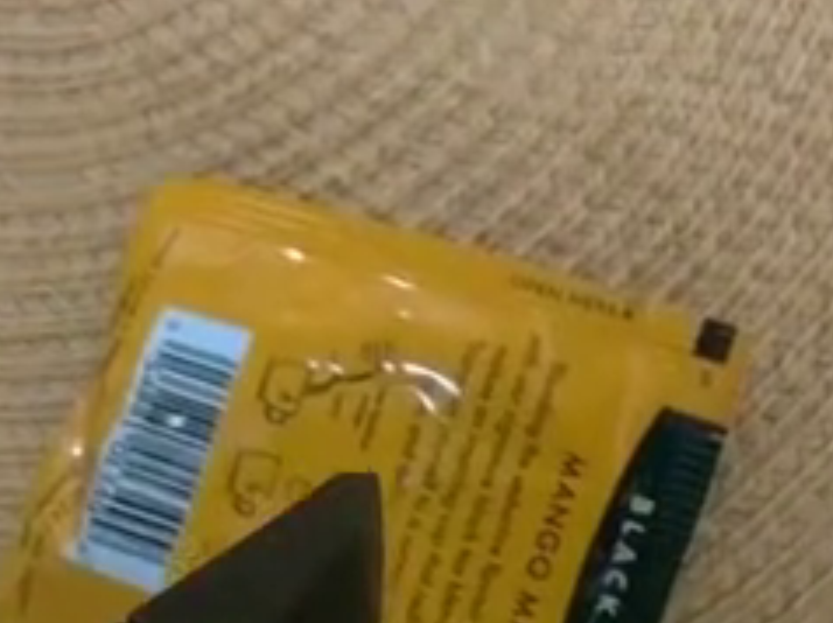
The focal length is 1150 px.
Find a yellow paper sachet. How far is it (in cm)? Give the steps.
Pixel: (337, 344)
Edge pixels: (68, 422), (660, 617)
Apparent size = sqrt((660 - 68)**2 + (617 - 422)**2) = 623 px
Physical size ~ 7.1 cm
Distance = focal length * physical size / apparent size = 1150 * 7.1 / 623 = 13.1 cm
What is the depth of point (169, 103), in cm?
14.5
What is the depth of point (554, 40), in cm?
13.7
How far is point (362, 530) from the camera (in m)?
0.09
